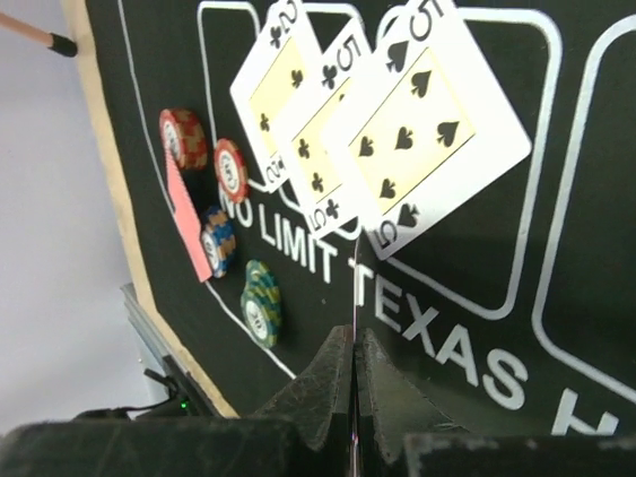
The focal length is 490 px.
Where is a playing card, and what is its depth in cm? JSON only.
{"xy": [425, 136], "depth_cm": 16.7}
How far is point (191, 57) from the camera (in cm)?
29.8
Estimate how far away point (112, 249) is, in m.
0.74
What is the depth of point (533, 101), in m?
0.13
